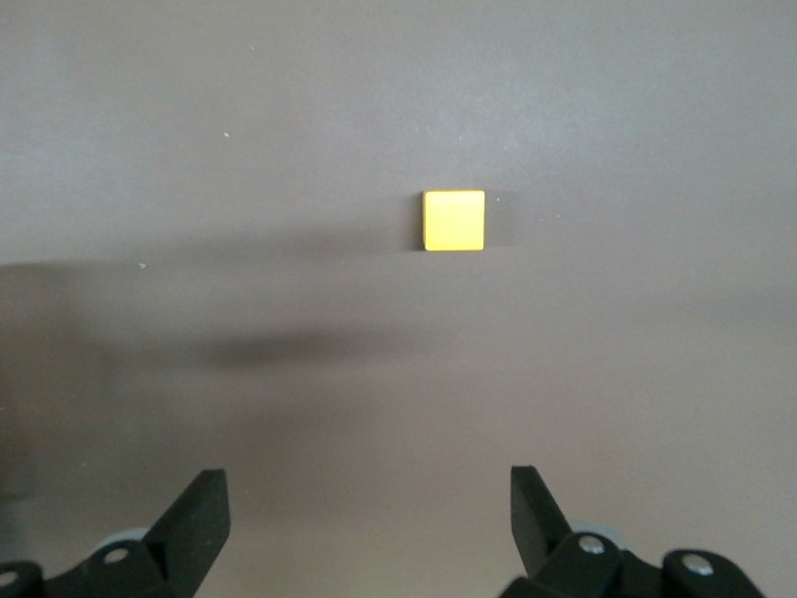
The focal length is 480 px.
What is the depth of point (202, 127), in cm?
43.0
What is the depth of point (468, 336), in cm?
47.7
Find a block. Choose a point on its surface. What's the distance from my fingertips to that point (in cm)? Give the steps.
Where the fingertips would meet: pixel (369, 476), depth ≈ 16.4 cm
Block: pixel (452, 212), depth ≈ 40.9 cm
Ahead = object depth - fingertip depth = 40.9 - 16.4 = 24.5 cm
Right of the fingertips ≈ 5.4 cm
Down from the fingertips ≈ -13.5 cm
Straight-line distance = √(ahead² + right² + down²) = √(24.5² + 5.4² + (-13.5)²) = 28.5 cm
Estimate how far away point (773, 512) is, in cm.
52.4
